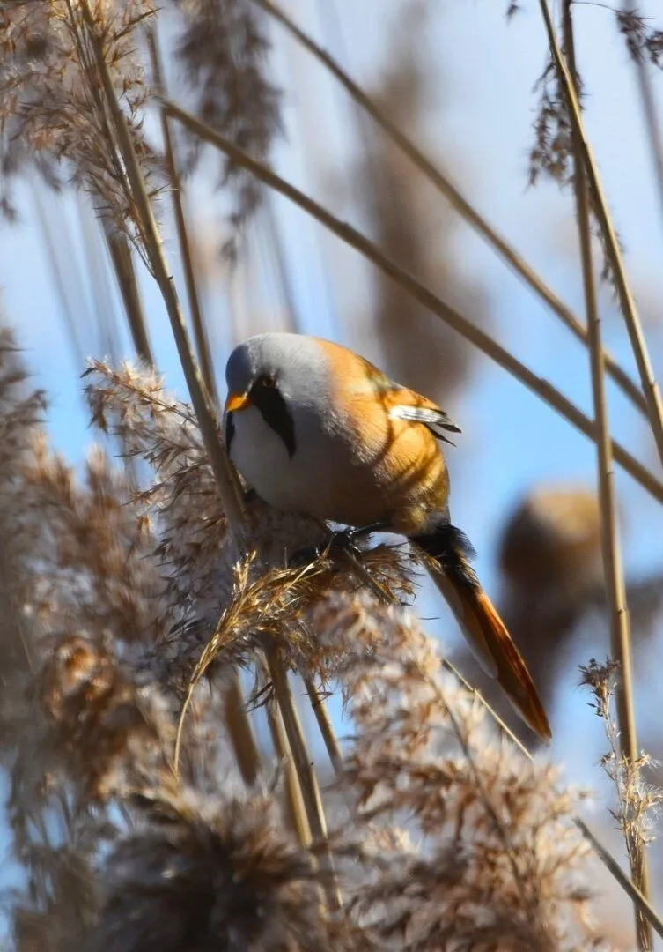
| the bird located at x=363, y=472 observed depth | 17.9 in |
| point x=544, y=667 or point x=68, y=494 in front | Point x=68, y=494 |
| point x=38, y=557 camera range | 14.8 in |
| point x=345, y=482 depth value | 17.7 in |
